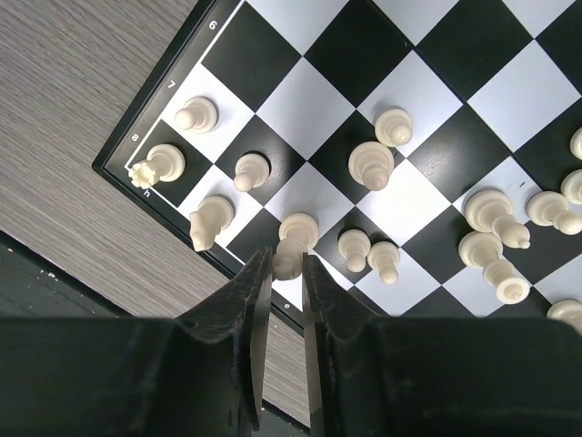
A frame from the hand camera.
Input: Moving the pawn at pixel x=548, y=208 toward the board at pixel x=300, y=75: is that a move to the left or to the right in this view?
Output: left
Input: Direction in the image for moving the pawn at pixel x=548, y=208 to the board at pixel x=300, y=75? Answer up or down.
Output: up
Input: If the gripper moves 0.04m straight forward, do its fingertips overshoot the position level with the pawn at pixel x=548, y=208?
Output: yes
